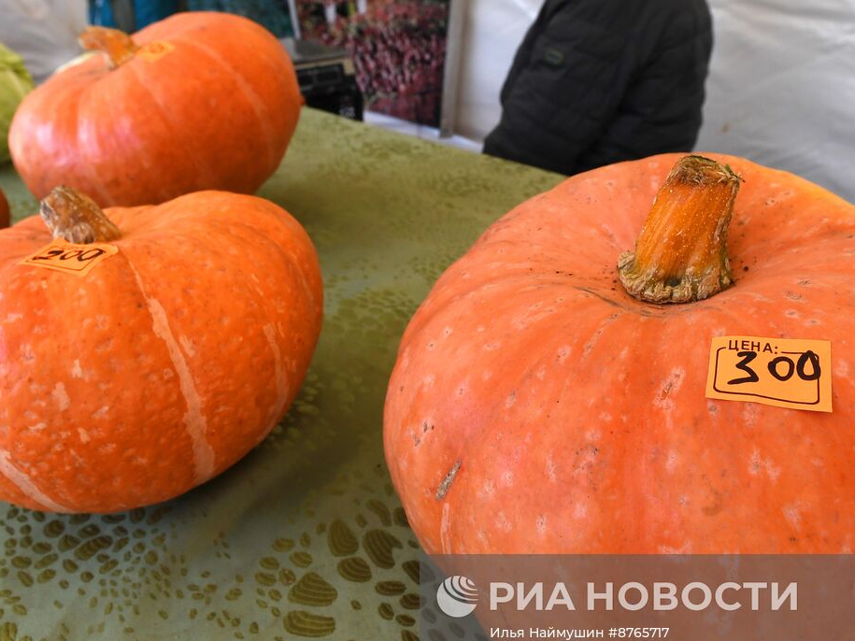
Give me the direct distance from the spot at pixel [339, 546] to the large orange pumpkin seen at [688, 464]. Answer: Best guess: 272 mm.
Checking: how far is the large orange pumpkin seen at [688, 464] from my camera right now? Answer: 338 mm, roughly.
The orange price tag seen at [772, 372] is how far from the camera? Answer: I'd say 344 mm.
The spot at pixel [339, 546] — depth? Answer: Roughly 544 mm from the viewpoint.
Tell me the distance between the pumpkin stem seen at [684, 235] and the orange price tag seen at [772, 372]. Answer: It's about 92 mm.
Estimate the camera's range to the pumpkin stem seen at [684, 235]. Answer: 404 mm from the camera.
